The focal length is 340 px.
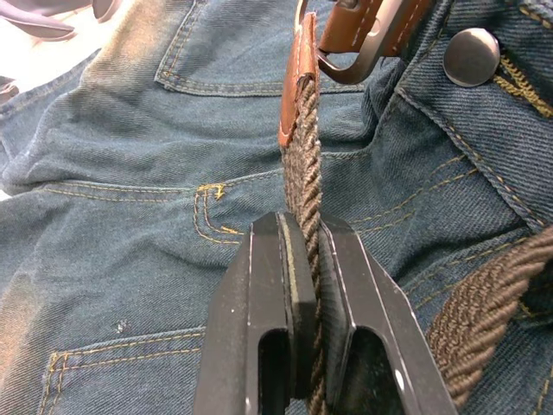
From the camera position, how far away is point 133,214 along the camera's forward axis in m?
0.19

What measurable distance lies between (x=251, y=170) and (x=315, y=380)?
12.5 centimetres

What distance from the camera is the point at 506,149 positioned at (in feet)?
0.30

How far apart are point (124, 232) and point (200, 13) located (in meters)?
0.17

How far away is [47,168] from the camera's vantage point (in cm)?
21.6

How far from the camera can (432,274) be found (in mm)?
105

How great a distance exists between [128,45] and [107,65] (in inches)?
0.85

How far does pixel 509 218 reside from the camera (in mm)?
91

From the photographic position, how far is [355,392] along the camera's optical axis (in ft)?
0.20

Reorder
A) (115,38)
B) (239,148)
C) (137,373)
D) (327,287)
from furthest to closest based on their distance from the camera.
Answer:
(115,38)
(239,148)
(137,373)
(327,287)

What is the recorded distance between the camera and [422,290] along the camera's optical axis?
0.348 ft

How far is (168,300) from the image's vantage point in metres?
0.16

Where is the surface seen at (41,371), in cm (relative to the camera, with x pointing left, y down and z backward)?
(11.0, 7.9, -16.0)

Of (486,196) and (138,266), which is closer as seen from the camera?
(486,196)

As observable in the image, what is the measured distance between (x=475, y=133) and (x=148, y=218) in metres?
0.16

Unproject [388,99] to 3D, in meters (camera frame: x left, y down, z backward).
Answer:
(-0.045, -0.041, -0.132)

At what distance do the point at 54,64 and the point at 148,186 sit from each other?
1.138 feet

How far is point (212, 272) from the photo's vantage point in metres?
0.16

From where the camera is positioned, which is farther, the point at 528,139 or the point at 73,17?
the point at 73,17

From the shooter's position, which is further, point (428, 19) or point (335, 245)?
point (428, 19)

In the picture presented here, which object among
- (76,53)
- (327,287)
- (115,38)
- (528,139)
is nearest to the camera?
(327,287)

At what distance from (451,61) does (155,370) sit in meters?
0.16

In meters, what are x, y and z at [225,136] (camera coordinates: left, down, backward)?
(0.028, -0.040, -0.197)
